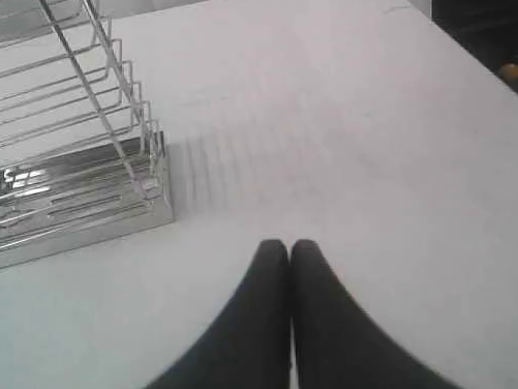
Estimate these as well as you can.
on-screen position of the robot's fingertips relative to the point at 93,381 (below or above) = Above.
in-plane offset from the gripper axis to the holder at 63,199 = Left: 0.169 m, down: 0.111 m.
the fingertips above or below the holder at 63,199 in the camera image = Below.
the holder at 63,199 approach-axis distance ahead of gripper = 0.267 m.
